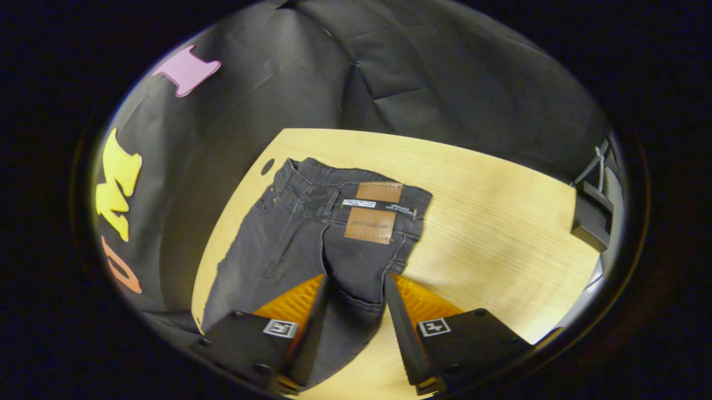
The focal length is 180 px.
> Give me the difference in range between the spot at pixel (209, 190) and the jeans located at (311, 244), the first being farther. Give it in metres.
I'd say 0.241 metres.
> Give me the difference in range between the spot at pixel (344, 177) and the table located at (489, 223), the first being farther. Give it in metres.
I'd say 0.090 metres.
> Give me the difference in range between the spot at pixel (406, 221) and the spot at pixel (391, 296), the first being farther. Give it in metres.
I'd say 0.050 metres.
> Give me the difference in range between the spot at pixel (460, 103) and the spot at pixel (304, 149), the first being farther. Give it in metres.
I'd say 0.160 metres.
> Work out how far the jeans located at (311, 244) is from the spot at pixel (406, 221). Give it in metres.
Around 0.103 metres, point to point.
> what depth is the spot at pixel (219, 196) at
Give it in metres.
About 0.463 metres.
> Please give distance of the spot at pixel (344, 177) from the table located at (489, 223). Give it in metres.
Roughly 0.170 metres.
